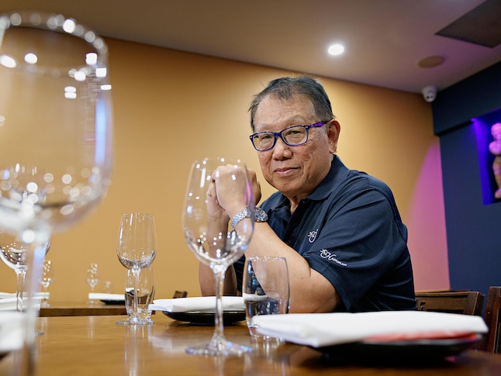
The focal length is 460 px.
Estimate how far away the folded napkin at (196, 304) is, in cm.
97.3
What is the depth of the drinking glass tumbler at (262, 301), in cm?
75.9
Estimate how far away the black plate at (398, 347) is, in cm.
52.1
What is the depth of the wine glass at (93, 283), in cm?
359.6
